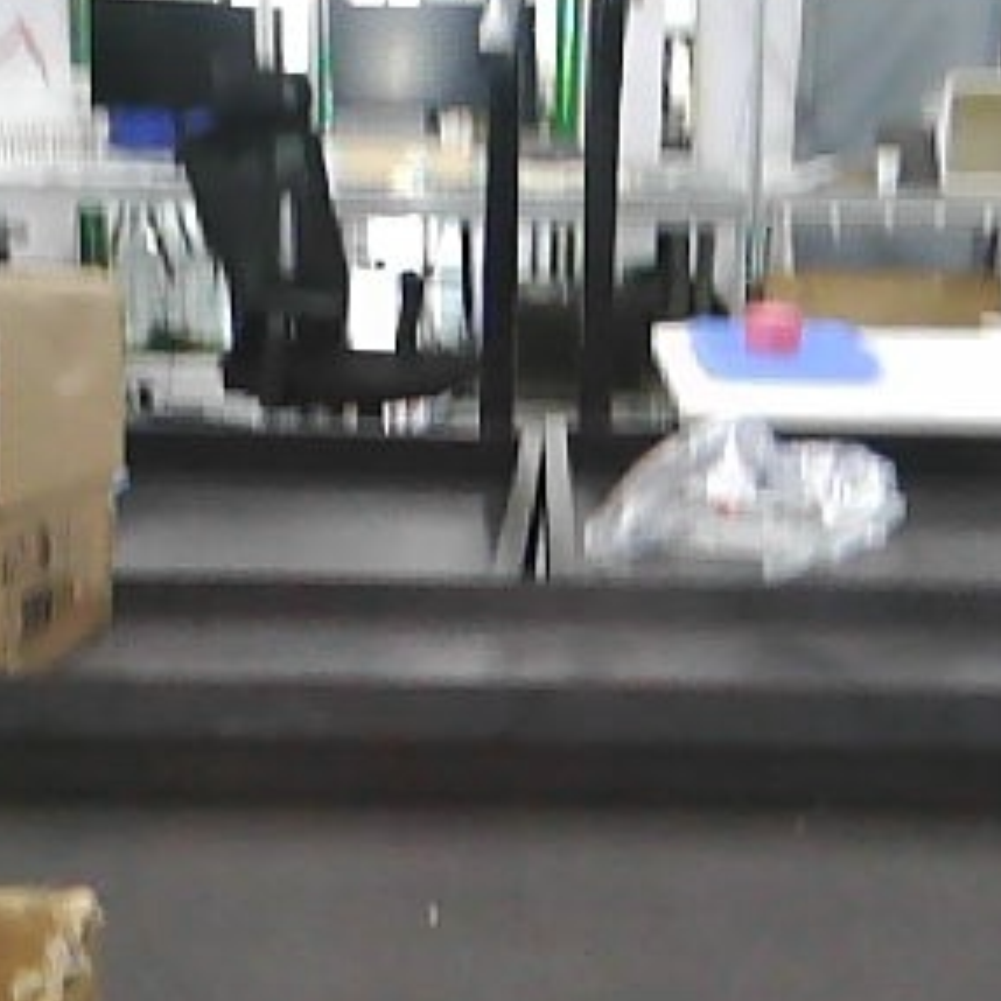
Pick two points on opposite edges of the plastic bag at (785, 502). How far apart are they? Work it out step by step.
Actual size ≈ 27.1 cm
Edges: (617, 488), (903, 512)
Apparent size = sqrt((903 - 617)^2 + (512 - 488)^2) = 287 px
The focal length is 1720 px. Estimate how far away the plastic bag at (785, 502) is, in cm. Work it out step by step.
Depth = focal length * actual size / apparent size = 1720 * 27.1 / 287 = 162.4 cm
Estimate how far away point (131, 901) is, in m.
0.846
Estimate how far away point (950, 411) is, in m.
2.069
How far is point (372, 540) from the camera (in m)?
1.586
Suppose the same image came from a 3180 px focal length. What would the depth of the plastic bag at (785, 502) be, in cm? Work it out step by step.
Depth = focal length * actual size / apparent size = 3180 * 27.1 / 287 = 300.3 cm
